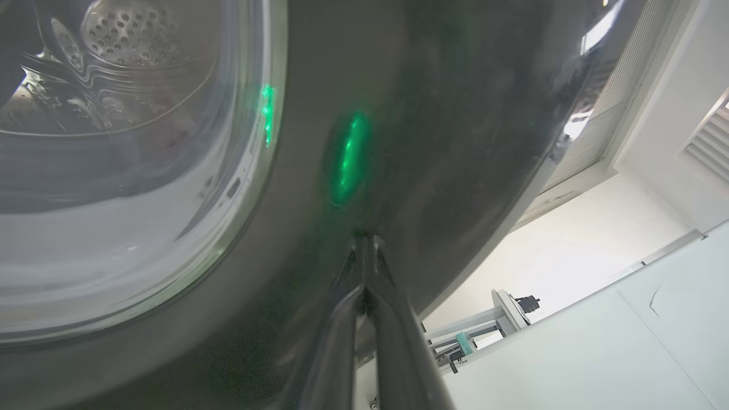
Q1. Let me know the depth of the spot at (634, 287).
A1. 104.1 centimetres.

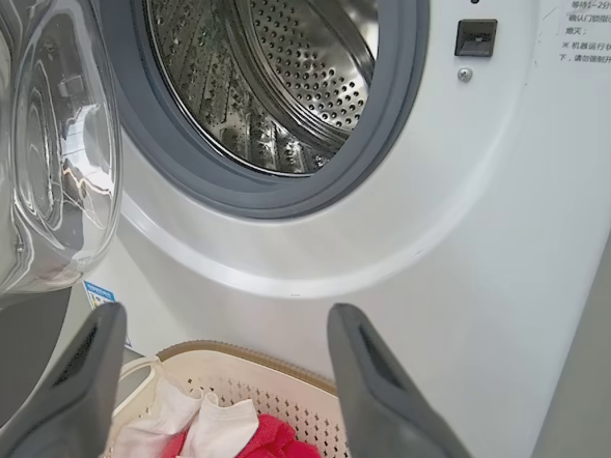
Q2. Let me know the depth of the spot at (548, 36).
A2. 35.3 centimetres.

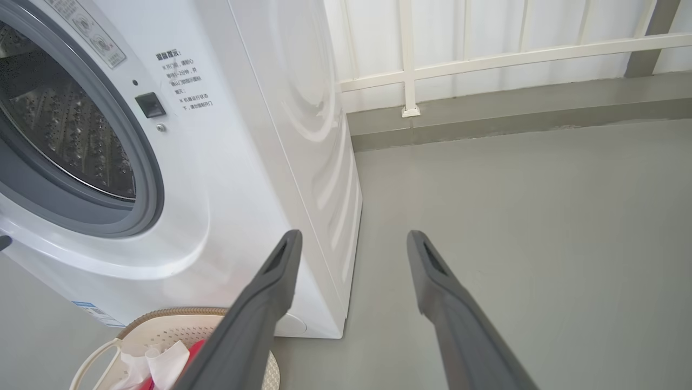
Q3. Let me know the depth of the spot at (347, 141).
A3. 74.9 centimetres.

